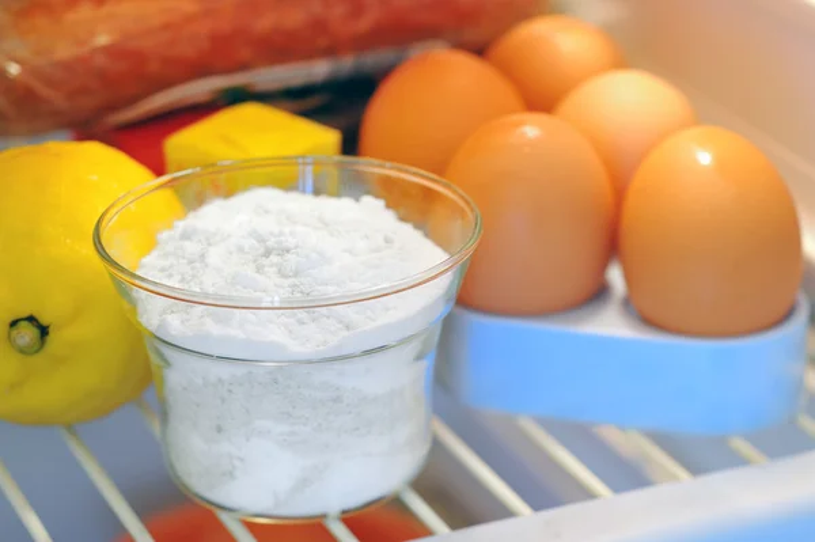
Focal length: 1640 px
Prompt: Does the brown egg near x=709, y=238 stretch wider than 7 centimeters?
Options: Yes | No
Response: No

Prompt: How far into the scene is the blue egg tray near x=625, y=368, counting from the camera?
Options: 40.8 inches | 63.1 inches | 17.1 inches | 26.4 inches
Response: 17.1 inches

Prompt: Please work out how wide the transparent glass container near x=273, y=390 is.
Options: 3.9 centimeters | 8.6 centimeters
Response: 8.6 centimeters

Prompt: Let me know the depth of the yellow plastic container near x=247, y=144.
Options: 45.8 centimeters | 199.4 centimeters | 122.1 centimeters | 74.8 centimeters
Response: 45.8 centimeters

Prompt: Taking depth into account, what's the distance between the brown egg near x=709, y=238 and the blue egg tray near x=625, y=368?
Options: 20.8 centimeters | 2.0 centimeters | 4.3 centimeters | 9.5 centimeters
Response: 4.3 centimeters

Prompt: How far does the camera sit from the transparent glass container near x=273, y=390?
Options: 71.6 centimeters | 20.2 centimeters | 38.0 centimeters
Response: 38.0 centimeters

